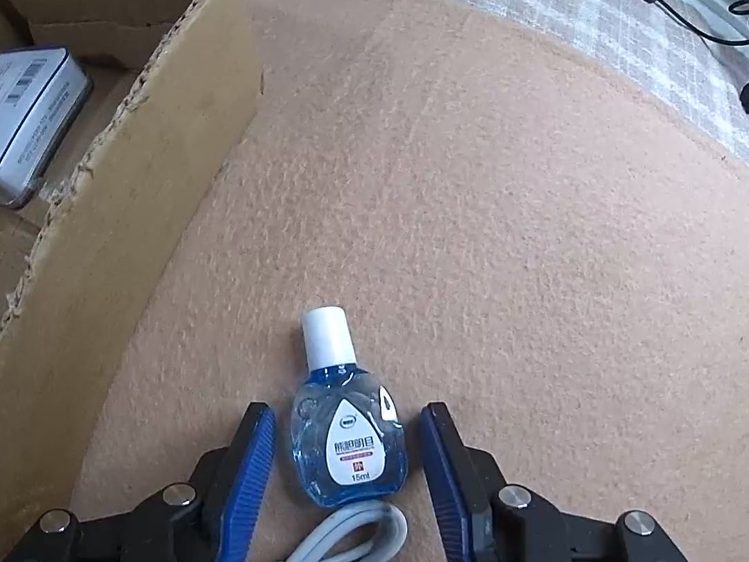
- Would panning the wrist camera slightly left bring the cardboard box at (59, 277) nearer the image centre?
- Yes.
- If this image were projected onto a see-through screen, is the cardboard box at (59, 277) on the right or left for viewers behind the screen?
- Right.
